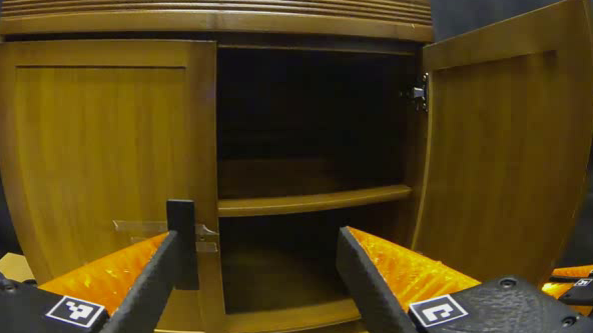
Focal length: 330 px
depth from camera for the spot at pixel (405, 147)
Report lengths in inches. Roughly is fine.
around 17 inches

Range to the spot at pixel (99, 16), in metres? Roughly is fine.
around 0.24 metres

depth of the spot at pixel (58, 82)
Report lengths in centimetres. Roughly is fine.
around 25 centimetres

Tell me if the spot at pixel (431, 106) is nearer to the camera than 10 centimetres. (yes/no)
no

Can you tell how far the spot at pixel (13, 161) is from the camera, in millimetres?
around 256 millimetres

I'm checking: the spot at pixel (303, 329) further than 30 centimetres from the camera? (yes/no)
yes

